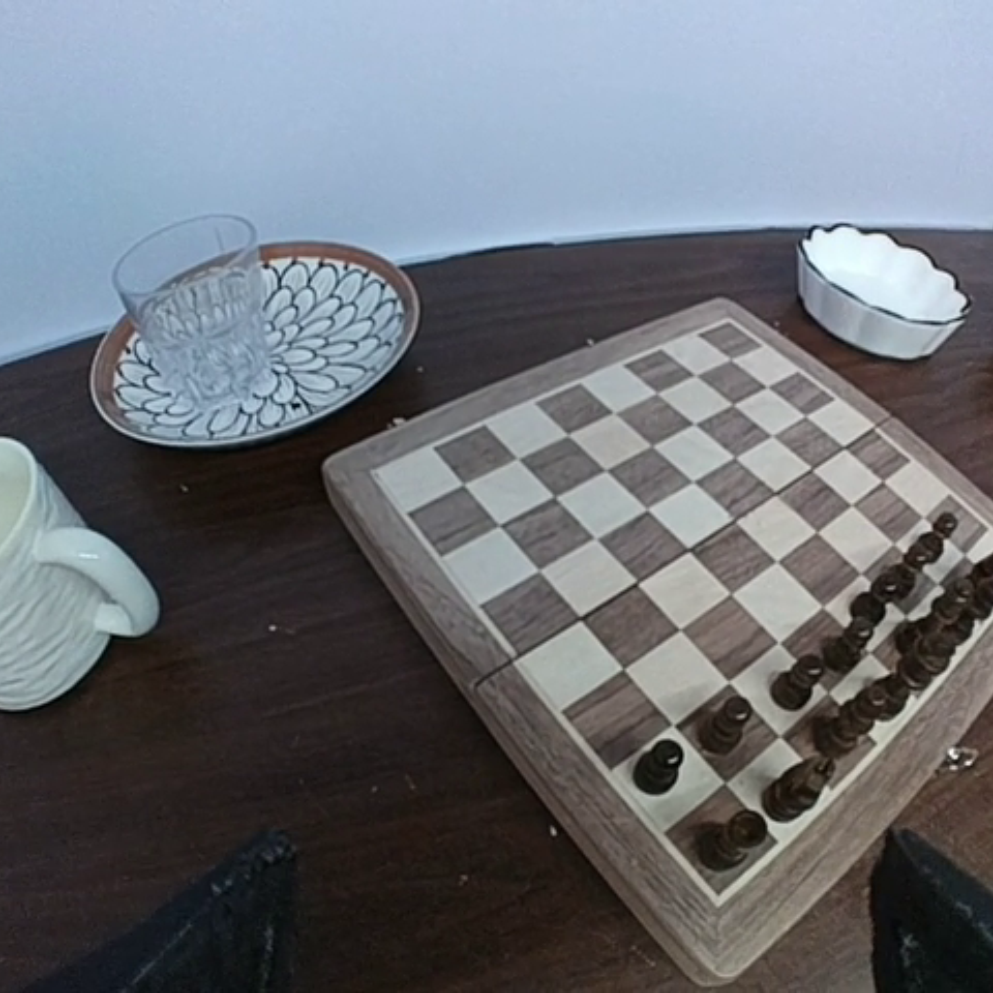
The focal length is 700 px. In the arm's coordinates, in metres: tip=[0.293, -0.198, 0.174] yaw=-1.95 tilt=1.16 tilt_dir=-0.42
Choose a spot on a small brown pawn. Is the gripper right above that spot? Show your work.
Small brown pawn: at (725, 843)
Spot straight below the gripper: (547, 969)
Gap right in the image: about 0.058 m
Gap up in the image: about 0.039 m
Image right, in the arm's axes = (cos(yaw), sin(yaw)) = (cos(-1.95), sin(-1.95)) = (-0.370, -0.929)
Image up, in the arm's axes = (-sin(yaw), cos(yaw)) = (0.929, -0.370)
Move = gap right * image right + gap up * image up = 0.058 * (-0.370, -0.929) + 0.039 * (0.929, -0.370) = (0.015, -0.068) m
New position = tip + move = (0.293, -0.198) + (0.015, -0.068) = (0.308, -0.266) m
Distance to move = sqrt(0.015^2 + (-0.068)^2) = 0.070 m
Lined up (within 0.02 m)? 0.070 >= 0.02, so no
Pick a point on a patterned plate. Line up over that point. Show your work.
Patterned plate: at (340, 305)
Spot straight below the gripper: (547, 969)
Gap right in the image: about -0.154 m
Gap up in the image: about 0.370 m
Image right, in the arm's axes = (cos(yaw), sin(yaw)) = (cos(-1.95), sin(-1.95)) = (-0.370, -0.929)
Image up, in the arm's axes = (-sin(yaw), cos(yaw)) = (0.929, -0.370)
Move = gap right * image right + gap up * image up = -0.154 * (-0.370, -0.929) + 0.370 * (0.929, -0.370) = (0.401, 0.006) m
New position = tip + move = (0.293, -0.198) + (0.401, 0.006) = (0.694, -0.192) m
Distance to move = sqrt(0.401^2 + 0.006^2) = 0.401 m
Lined up already (within 0.02 m)? 0.401 >= 0.02, so no
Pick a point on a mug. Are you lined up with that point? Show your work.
Mug: at (17, 594)
Spot straight below the gripper: (547, 969)
Gap right in the image: about -0.219 m
Gap up in the image: about 0.097 m
Image right, in the arm's axes = (cos(yaw), sin(yaw)) = (cos(-1.95), sin(-1.95)) = (-0.370, -0.929)
Image up, in the arm's axes = (-sin(yaw), cos(yaw)) = (0.929, -0.370)
Move = gap right * image right + gap up * image up = -0.219 * (-0.370, -0.929) + 0.097 * (0.929, -0.370) = (0.171, 0.168) m
New position = tip + move = (0.293, -0.198) + (0.171, 0.168) = (0.464, -0.030) m
Distance to move = sqrt(0.171^2 + 0.168^2) = 0.240 m
Lined up (within 0.02 m)? 0.240 >= 0.02, so no
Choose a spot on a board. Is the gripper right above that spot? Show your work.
Board: at (615, 536)
Spot straight below the gripper: (547, 969)
Gap right in the image: about 0.024 m
Gap up in the image: about 0.178 m
Image right, in the arm's axes = (cos(yaw), sin(yaw)) = (cos(-1.95), sin(-1.95)) = (-0.370, -0.929)
Image up, in the arm's axes = (-sin(yaw), cos(yaw)) = (0.929, -0.370)
Move = gap right * image right + gap up * image up = 0.024 * (-0.370, -0.929) + 0.178 * (0.929, -0.370) = (0.156, -0.088) m
New position = tip + move = (0.293, -0.198) + (0.156, -0.088) = (0.449, -0.286) m
Distance to move = sqrt(0.156^2 + (-0.088)^2) = 0.179 m
Lined up (within 0.02 m)? 0.179 >= 0.02, so no
